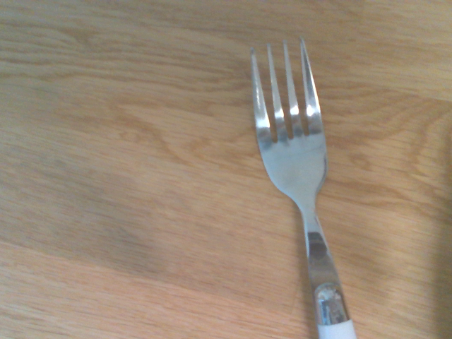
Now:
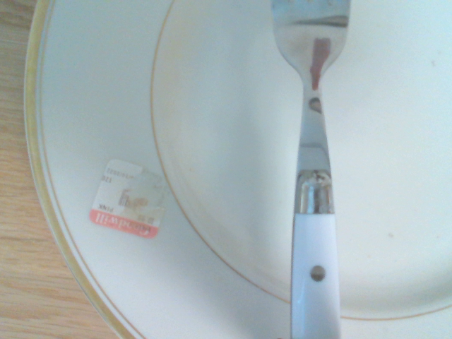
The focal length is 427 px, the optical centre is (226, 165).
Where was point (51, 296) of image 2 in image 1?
out of view
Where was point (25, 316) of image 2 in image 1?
out of view
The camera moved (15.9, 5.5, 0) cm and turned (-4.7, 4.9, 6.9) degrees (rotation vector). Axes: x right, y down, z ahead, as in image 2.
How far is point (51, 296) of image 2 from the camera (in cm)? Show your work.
Same point in image 1: out of view, so can't triangulate
Depth ≈ 18.3 cm
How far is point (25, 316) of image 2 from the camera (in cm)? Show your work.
Same point in image 1: out of view, so can't triangulate
Depth ≈ 18.3 cm
